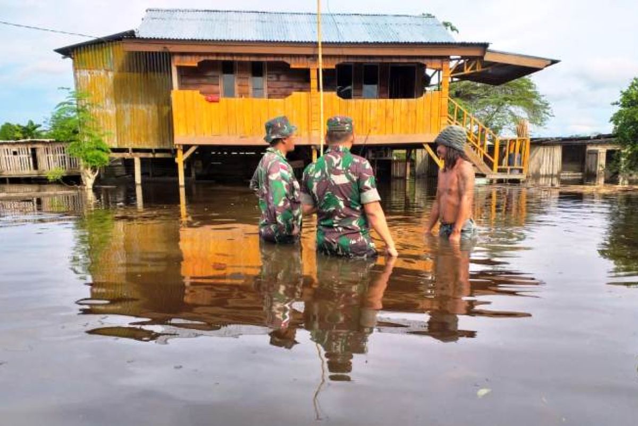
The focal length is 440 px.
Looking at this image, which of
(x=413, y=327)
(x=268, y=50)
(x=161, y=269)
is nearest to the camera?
(x=413, y=327)

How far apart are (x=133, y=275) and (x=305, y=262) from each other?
5.44ft

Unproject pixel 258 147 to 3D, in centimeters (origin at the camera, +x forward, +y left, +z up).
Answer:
(1578, 217, 234)

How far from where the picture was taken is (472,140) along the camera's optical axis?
15.6 metres

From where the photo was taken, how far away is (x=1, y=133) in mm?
21141

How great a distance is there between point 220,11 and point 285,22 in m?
2.36

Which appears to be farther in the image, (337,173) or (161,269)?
(161,269)

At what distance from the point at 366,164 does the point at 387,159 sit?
53.0ft

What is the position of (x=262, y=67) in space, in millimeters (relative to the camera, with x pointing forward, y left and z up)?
(14195, 1831, 4684)

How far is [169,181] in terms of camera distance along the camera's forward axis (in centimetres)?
1781

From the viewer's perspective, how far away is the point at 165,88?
1495cm

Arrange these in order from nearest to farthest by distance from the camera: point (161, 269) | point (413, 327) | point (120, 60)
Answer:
1. point (413, 327)
2. point (161, 269)
3. point (120, 60)

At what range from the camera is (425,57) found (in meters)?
13.0

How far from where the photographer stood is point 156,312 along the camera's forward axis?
10.3 ft

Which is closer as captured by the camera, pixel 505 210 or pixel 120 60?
pixel 505 210

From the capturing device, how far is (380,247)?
539 centimetres

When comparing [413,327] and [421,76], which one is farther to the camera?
[421,76]

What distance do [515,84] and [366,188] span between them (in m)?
30.4

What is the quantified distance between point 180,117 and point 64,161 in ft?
22.5

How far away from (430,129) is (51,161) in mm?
13790

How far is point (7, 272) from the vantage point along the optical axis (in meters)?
4.37

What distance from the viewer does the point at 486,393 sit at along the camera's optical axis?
6.72 ft

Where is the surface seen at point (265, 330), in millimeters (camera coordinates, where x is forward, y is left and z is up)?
(2775, 341, -744)
